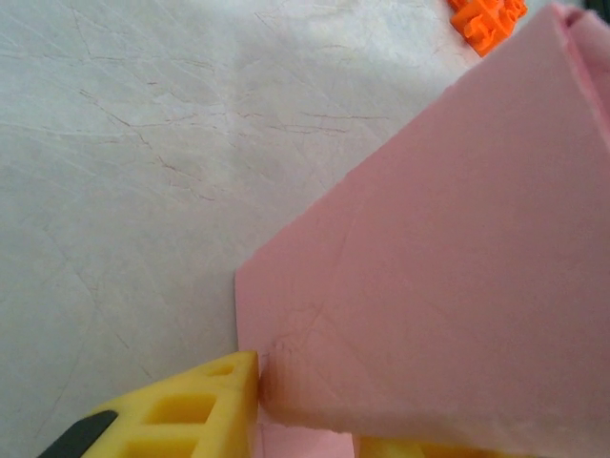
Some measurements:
Input: i need the depth for the thick folded pink panel seen at (449, 267)
I need it in millimetres. Just the number.
Output: 47
Input: distance from camera to the point at (255, 73)? I need it in millimetres. Just the number.
Output: 145
Input: Camera-wise, the point at (328, 331) or the point at (65, 115), which is closer?
Output: point at (328, 331)
Input: From where this photo was taken, how far away is the point at (159, 29)? I need it in millimetres. Just the number.
Output: 130
Input: The point at (327, 42) — depth? I need it in millimetres. Just the number.
Output: 169
Input: Is the separation between the point at (164, 363) and the camera under 200 mm?
Output: Yes
Input: What's the range from the camera to the point at (177, 359)? I need it in millimetres. Just the number.
Output: 104
